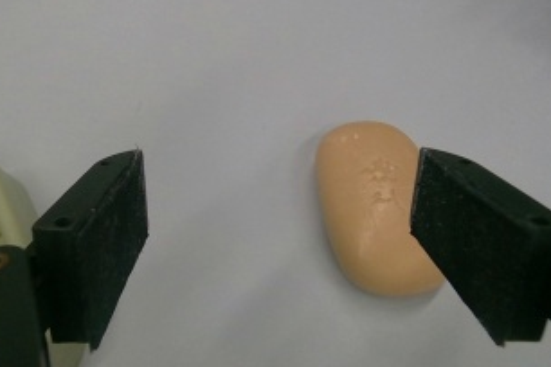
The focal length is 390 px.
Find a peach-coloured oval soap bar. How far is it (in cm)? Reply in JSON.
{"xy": [368, 155], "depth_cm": 19.4}
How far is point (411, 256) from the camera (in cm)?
16.8
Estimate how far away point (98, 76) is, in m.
0.265
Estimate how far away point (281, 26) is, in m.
0.282
